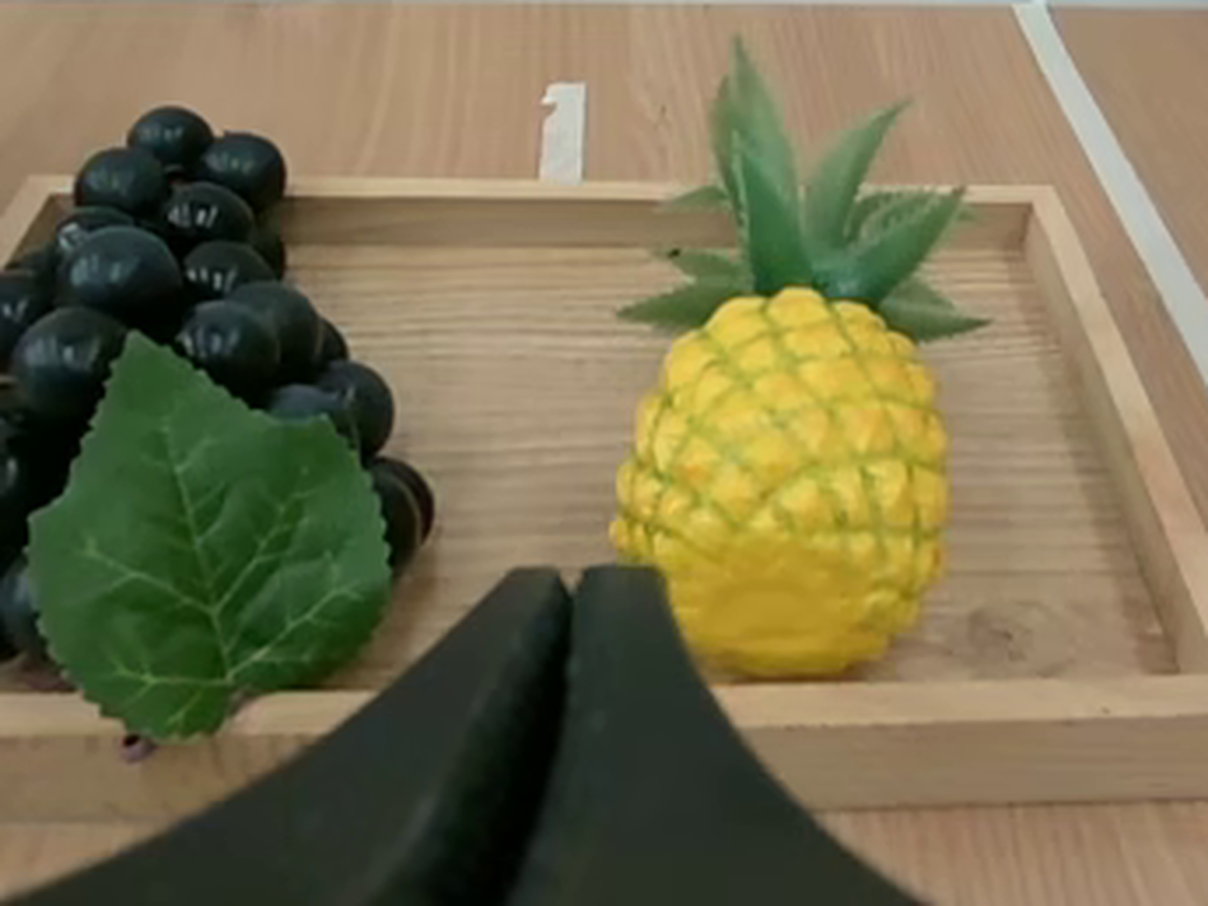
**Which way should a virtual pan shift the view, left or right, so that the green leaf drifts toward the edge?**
Right

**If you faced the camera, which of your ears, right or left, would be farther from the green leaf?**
Left

